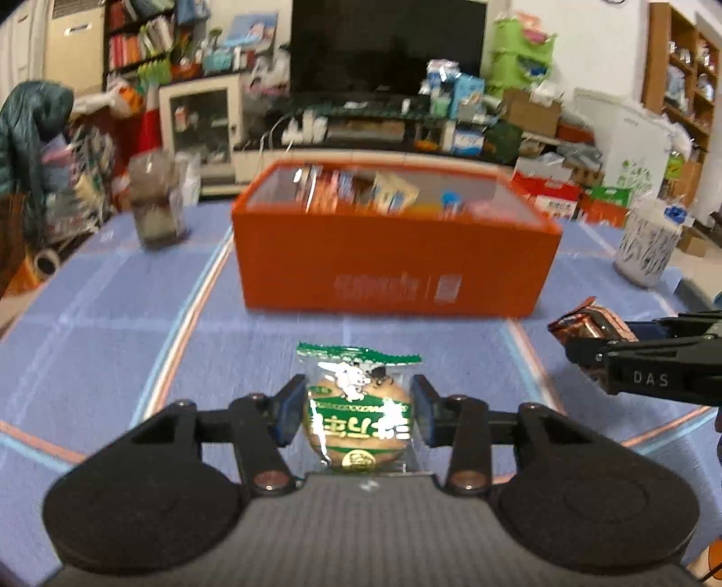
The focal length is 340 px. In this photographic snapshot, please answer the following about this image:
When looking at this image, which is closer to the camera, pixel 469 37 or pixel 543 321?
pixel 543 321

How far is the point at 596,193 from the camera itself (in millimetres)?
1378

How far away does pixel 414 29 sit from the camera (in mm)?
1300

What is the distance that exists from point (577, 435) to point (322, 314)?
25.5 centimetres

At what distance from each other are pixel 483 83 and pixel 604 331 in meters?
1.629

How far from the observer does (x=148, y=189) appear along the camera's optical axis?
0.347 m

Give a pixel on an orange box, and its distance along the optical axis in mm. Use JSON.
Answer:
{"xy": [397, 267], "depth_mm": 276}

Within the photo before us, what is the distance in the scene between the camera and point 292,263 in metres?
0.272

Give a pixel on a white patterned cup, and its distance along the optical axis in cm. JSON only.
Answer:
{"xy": [649, 248], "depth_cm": 35.8}

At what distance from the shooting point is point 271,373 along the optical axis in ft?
0.814

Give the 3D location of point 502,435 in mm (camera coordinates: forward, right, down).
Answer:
(93, 41, 42)

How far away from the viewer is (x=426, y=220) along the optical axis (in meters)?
0.252

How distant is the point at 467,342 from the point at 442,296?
0.047m

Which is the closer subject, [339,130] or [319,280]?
[319,280]

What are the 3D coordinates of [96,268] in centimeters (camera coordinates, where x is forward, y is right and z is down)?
(35.2, -38.6, -4.3)

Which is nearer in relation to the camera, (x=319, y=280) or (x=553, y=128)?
(x=319, y=280)

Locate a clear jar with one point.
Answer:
(155,207)

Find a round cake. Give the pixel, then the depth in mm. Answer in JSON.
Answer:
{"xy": [359, 407], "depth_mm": 133}

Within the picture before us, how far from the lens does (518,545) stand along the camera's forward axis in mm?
41

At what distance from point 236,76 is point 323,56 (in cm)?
46.7

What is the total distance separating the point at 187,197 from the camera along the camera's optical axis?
1.394 meters
